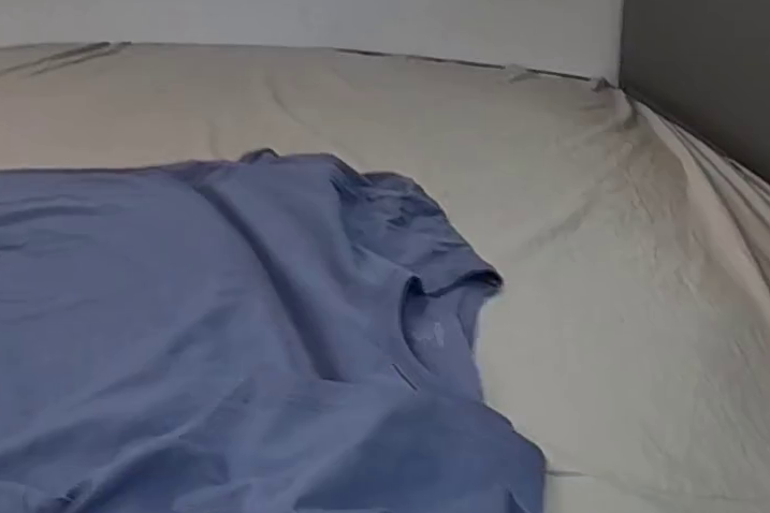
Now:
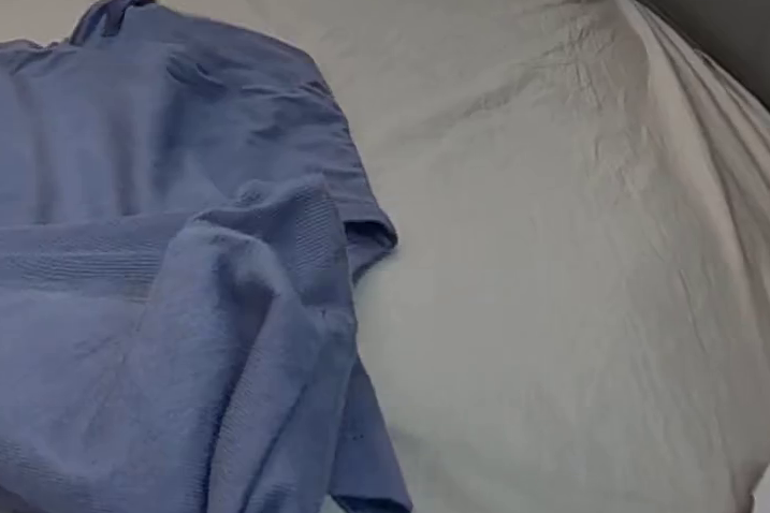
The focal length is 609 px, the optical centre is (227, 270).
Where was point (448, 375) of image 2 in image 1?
[579, 427]
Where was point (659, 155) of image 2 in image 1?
[706, 253]
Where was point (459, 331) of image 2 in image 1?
[580, 397]
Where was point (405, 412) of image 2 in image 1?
[555, 454]
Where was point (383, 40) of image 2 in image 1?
[469, 182]
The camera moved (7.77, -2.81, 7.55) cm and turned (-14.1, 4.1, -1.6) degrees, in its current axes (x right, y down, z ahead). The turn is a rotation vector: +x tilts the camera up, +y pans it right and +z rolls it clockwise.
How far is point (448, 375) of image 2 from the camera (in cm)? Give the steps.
Same point in image 1: (579, 427)
Lens distortion: too large to triangulate
Depth by eye: about 24.2 cm
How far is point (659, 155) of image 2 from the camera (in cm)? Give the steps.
Same point in image 1: (706, 253)
Lens distortion: too large to triangulate
Depth by eye: about 39.6 cm
